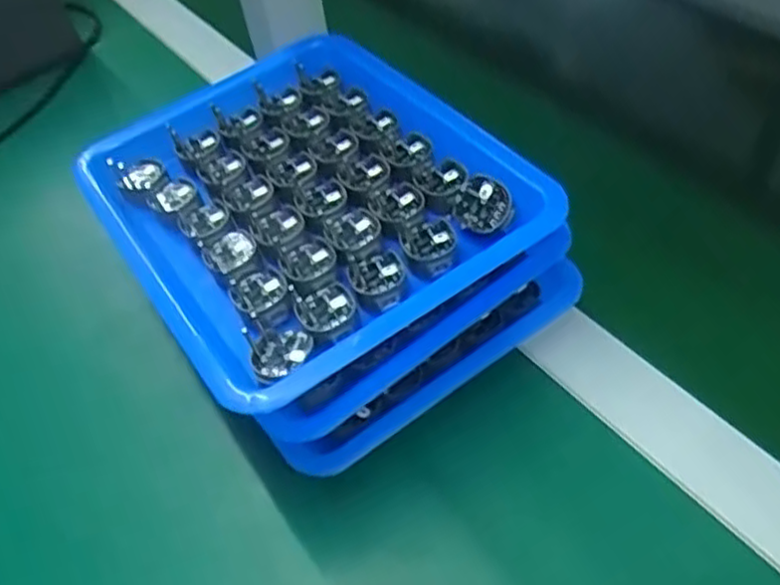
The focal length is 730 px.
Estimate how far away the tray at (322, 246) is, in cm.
36.2
